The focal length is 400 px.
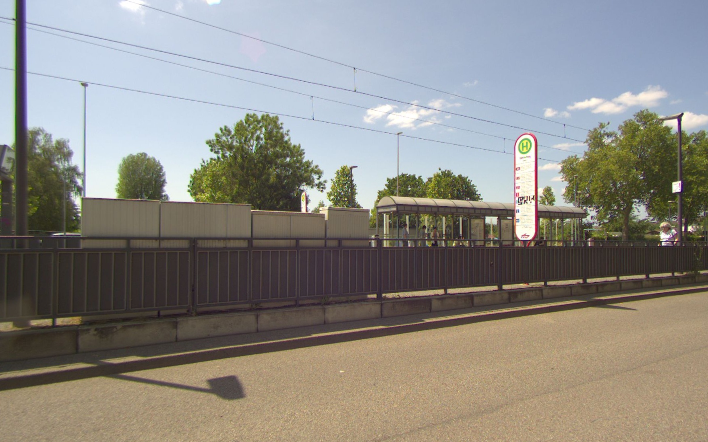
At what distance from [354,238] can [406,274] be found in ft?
3.87

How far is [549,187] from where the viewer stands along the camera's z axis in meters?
55.8

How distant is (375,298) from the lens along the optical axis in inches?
247

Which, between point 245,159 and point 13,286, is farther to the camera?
point 245,159

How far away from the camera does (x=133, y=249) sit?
15.2ft

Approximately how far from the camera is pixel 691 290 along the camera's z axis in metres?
10.3

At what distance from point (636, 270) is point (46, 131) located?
62.8 meters

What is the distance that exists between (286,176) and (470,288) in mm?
46109

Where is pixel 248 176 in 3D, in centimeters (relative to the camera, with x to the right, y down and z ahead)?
(-1287, -514, 4800)

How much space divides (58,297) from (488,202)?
22662 mm

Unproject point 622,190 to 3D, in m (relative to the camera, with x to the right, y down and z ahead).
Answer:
(35.66, -3.88, 53.58)

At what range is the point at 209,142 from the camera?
157ft

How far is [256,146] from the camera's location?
48433mm

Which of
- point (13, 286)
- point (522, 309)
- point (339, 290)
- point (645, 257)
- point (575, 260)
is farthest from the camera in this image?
point (645, 257)

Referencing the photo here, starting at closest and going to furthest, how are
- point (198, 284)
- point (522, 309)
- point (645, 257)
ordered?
point (198, 284), point (522, 309), point (645, 257)

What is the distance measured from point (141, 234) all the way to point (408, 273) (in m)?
4.05

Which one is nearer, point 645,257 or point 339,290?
point 339,290

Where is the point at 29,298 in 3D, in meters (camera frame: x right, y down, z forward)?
(-3.44, 0.79, 4.10)

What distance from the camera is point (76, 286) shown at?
434 cm

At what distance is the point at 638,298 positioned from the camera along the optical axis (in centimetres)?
888

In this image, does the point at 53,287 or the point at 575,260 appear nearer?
the point at 53,287

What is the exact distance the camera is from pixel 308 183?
49831 mm

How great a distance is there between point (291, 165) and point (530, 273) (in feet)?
165
